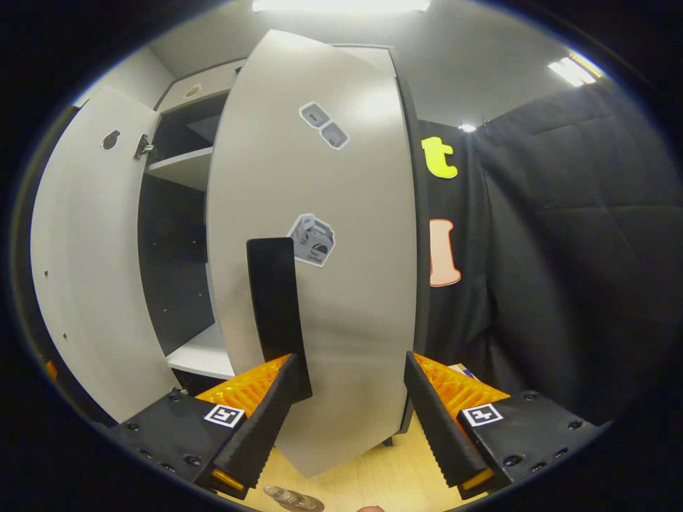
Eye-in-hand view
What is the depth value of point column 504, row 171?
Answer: 767 millimetres
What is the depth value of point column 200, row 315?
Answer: 560 millimetres
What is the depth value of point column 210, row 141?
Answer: 537 millimetres
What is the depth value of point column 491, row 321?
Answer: 834 millimetres
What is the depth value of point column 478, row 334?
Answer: 864 millimetres
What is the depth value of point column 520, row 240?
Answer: 719 millimetres
